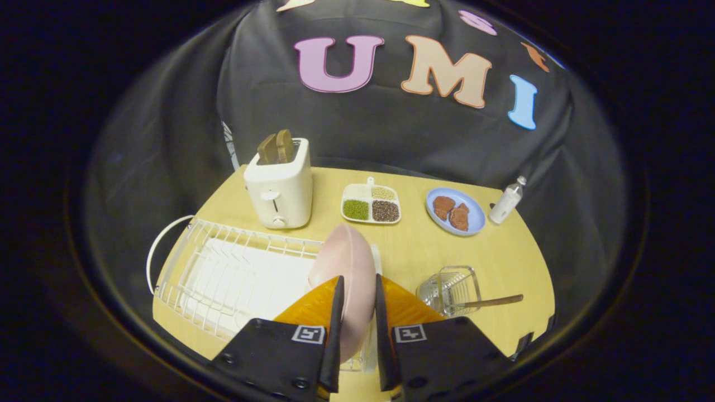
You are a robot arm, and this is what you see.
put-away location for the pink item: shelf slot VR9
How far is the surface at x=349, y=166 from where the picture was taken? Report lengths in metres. 0.760 metres
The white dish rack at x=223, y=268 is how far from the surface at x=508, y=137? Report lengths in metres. 1.068 metres
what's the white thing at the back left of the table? it's a toaster with bread sticking out of it.
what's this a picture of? a gripper holding a pinkish item over a light wooden-looking table with kitchen things on it, in front of a dark cloth backdrop.
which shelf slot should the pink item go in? shelf slot VR9
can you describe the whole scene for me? a gripper with orange fingers is holding something smooth and pink above a light yellow table. the table has a dish rack, a toaster, a divided dish, a plate of brown food, a bottle and a clear container with a wooden handle sticking out. behind it hangs dark fabric decorated with colorful letters.
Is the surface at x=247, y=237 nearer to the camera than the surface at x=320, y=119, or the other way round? The surface at x=247, y=237
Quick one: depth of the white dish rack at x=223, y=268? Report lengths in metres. 0.299 metres
